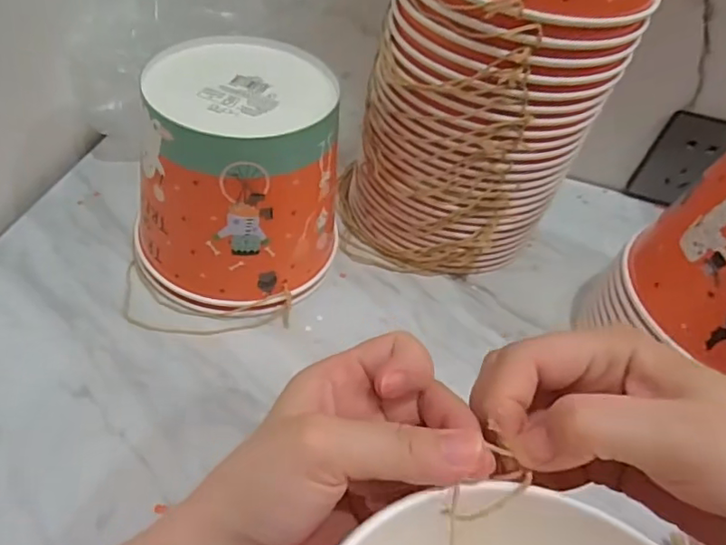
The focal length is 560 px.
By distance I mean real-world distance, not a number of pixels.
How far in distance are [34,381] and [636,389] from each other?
341 millimetres

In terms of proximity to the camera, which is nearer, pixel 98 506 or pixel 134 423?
pixel 98 506

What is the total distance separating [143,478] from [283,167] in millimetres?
208

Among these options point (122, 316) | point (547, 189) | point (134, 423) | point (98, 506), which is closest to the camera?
point (98, 506)

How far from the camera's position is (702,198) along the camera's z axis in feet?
1.200

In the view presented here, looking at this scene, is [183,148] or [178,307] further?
[178,307]

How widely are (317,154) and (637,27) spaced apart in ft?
0.689

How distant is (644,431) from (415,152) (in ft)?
0.862

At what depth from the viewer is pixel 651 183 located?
1.920ft

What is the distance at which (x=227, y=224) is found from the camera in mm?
359

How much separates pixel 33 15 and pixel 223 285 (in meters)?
0.257

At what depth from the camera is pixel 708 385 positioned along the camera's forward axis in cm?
23.0

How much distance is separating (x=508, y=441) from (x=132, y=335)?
0.271m

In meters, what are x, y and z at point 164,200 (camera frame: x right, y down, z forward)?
(-0.133, -0.048, 0.359)

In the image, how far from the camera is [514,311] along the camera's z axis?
0.463 m

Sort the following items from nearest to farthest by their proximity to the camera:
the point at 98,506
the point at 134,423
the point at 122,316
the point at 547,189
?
1. the point at 98,506
2. the point at 134,423
3. the point at 122,316
4. the point at 547,189

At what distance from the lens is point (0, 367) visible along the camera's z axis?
13.68 inches

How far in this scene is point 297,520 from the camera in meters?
0.192

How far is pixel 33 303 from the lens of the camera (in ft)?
1.257

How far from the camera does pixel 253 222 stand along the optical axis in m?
0.362

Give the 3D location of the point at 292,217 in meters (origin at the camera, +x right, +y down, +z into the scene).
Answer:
(-0.049, -0.037, 0.376)

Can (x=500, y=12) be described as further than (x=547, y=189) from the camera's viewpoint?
No

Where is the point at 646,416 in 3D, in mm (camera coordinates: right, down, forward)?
(92, 48, 201)
